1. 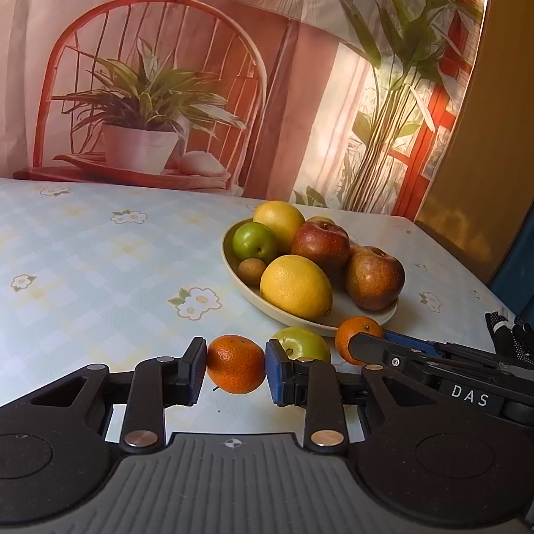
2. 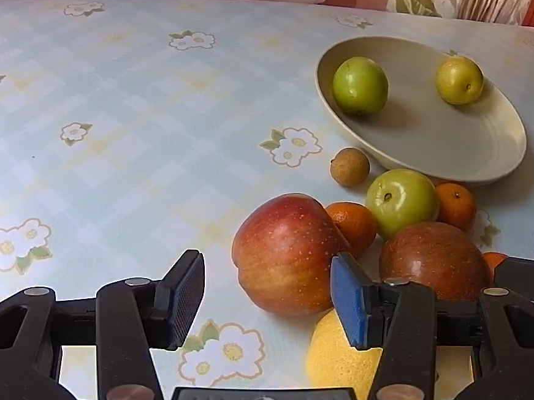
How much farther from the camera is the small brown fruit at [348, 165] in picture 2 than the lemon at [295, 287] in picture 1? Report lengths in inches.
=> 2.8 inches.
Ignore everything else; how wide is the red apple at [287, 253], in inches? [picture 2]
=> 2.3 inches.
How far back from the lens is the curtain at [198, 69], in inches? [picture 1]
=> 18.0 inches.
